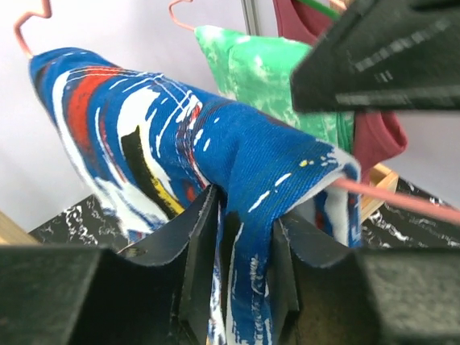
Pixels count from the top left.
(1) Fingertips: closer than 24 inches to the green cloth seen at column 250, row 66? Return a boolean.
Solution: True
